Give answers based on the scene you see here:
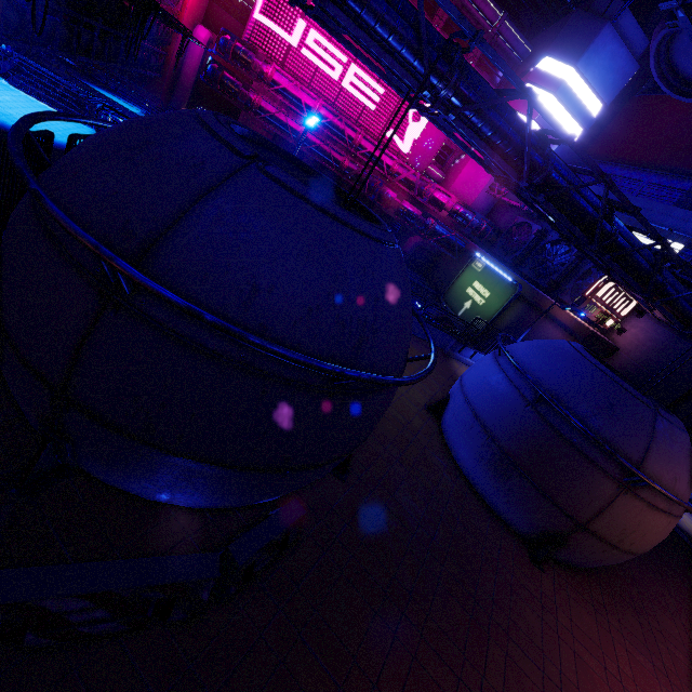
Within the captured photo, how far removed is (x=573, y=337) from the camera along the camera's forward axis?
23047mm

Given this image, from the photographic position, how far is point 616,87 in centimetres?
3469

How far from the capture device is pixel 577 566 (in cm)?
1048

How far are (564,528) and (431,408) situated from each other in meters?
5.50

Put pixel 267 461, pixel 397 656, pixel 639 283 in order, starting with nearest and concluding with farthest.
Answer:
pixel 267 461, pixel 397 656, pixel 639 283

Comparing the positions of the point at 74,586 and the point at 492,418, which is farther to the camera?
the point at 492,418

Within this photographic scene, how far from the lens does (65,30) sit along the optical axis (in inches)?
803

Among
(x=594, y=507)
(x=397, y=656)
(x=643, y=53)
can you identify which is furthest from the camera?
(x=643, y=53)

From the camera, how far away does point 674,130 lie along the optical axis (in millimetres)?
31438

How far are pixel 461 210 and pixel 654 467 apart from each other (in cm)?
3069

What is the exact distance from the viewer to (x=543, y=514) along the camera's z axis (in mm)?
9672

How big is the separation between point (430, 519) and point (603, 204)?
1405 centimetres

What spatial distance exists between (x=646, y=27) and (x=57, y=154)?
179ft

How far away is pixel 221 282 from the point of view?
4039mm

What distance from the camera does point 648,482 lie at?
8523 mm

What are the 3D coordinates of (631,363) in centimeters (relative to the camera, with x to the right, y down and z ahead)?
(1843, 115, 2230)

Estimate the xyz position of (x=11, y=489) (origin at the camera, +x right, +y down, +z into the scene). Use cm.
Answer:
(-453, 194, 469)

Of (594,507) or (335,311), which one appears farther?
(594,507)

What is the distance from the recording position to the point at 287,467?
522cm

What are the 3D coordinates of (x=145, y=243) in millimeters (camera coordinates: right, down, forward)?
(-2290, -1167, 3951)

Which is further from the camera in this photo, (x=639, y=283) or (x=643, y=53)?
(x=643, y=53)

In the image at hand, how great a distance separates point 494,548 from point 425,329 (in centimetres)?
641

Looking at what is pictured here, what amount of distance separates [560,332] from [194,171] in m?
25.9
